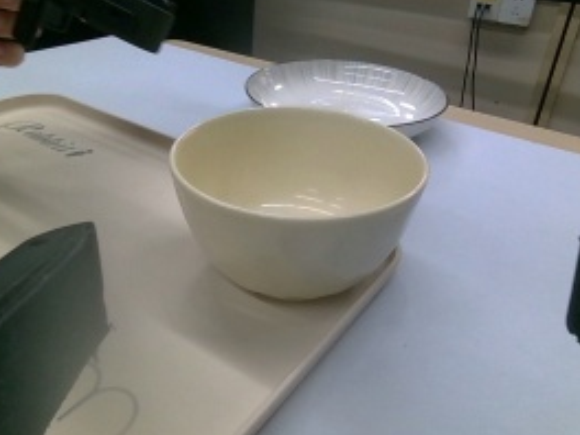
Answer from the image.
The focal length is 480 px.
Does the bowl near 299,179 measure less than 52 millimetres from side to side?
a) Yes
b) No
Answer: b
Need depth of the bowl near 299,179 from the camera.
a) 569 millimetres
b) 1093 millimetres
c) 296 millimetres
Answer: c
